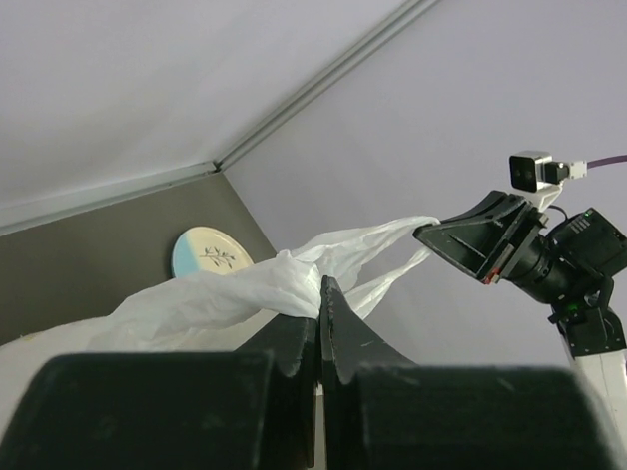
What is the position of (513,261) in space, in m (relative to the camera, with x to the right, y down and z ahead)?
(0.212, 0.029, 0.409)

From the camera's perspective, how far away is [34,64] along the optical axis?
0.298 metres

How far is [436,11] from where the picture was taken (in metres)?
0.716

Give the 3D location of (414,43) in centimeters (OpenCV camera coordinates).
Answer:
(19.5, -36.8, 74.2)

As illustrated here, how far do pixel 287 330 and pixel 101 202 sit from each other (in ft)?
1.955

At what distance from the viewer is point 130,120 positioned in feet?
1.566

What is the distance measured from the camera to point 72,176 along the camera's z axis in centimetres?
51.9

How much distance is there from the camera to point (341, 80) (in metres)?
0.804

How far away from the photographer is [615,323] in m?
0.435

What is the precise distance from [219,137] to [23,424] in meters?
0.797

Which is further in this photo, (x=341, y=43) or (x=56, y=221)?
(x=341, y=43)

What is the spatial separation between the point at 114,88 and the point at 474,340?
2.736 feet

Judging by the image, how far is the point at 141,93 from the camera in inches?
17.11

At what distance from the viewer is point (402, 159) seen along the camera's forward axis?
0.811m

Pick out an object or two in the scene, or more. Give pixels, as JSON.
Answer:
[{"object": "white film", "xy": [223, 300]}]

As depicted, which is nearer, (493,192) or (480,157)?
(493,192)

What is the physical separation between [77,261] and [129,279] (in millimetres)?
74

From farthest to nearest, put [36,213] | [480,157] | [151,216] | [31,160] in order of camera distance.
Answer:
1. [480,157]
2. [151,216]
3. [36,213]
4. [31,160]
